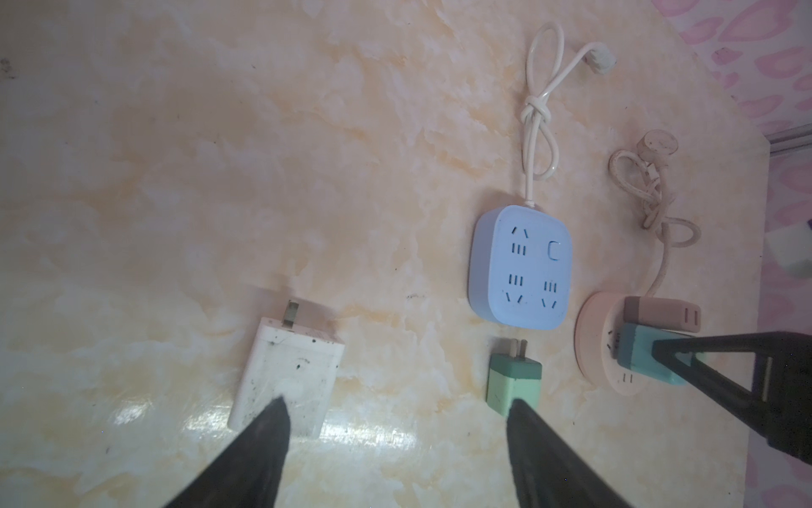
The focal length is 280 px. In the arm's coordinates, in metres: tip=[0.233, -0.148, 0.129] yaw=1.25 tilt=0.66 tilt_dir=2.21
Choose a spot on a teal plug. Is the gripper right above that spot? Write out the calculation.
Teal plug: pixel (638, 335)
Going straight down, the gripper lands at: (331, 348)
Error right in the picture ≈ 0.289 m
Error up in the picture ≈ -0.013 m (as if seen from straight overhead; perspective puts the point's pixel above the landing spot)
Picture right, in the arm's axes = (cos(yaw), sin(yaw)) = (cos(1.25), sin(1.25)) = (0.315, 0.949)
Picture up, in the arm's axes = (-sin(yaw), cos(yaw)) = (-0.949, 0.315)
Move = error right * picture right + error up * picture up = 0.289 * (0.315, 0.949) + (-0.013) * (-0.949, 0.315) = (0.103, 0.270) m
New position = tip + move = (0.233, -0.148) + (0.103, 0.270) = (0.336, 0.122) m
Length of the move = sqrt(0.103^2 + 0.270^2) = 0.289 m
Lined up (within 0.02 m)? 0.289 >= 0.02, so no
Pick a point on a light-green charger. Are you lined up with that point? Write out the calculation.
Light-green charger: pixel (514, 376)
Going straight down, the gripper lands at: (331, 348)
Error right in the picture ≈ 0.156 m
Error up in the picture ≈ -0.039 m
Picture right, in the arm's axes = (cos(yaw), sin(yaw)) = (cos(1.25), sin(1.25)) = (0.315, 0.949)
Picture up, in the arm's axes = (-sin(yaw), cos(yaw)) = (-0.949, 0.315)
Move = error right * picture right + error up * picture up = 0.156 * (0.315, 0.949) + (-0.039) * (-0.949, 0.315) = (0.086, 0.136) m
New position = tip + move = (0.233, -0.148) + (0.086, 0.136) = (0.319, -0.012) m
Length of the move = sqrt(0.086^2 + 0.136^2) = 0.161 m
Lined up (within 0.02 m)? 0.161 >= 0.02, so no
